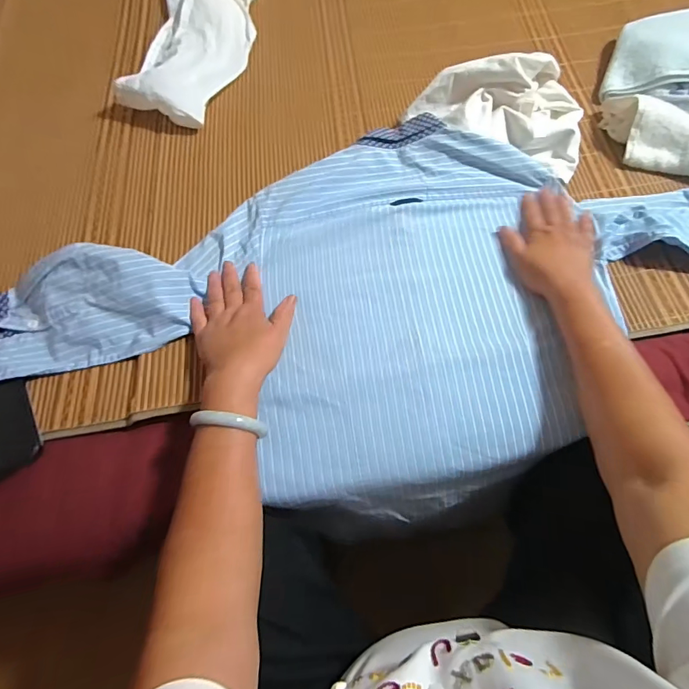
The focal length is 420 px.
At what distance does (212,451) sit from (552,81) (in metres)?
0.657

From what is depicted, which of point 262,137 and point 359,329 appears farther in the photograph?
point 262,137

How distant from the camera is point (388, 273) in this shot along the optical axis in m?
0.537

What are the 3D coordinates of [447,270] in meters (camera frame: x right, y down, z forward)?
(0.136, -0.097, 0.532)

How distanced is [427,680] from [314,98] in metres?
0.747

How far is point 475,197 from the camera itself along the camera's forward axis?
1.857 feet

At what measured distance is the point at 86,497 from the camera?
470mm

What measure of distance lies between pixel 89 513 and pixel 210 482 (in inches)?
6.38

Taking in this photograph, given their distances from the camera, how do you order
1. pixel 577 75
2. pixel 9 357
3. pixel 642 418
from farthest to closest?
pixel 577 75, pixel 9 357, pixel 642 418

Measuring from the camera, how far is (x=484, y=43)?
0.698 metres

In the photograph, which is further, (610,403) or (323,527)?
(323,527)

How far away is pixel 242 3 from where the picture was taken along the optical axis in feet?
2.478

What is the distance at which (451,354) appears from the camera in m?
0.476

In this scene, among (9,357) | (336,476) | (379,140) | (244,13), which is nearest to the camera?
(336,476)

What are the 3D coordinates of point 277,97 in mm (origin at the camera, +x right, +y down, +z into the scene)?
(-100, -395, 685)

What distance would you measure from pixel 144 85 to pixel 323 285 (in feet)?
1.323

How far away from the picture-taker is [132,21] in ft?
2.663

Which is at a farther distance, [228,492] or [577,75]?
[577,75]

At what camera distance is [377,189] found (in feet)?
1.893

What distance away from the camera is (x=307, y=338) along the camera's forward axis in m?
0.514

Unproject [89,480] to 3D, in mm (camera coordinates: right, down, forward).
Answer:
(-256, 139, 474)

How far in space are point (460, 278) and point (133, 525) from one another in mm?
464

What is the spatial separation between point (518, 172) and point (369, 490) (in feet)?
1.505
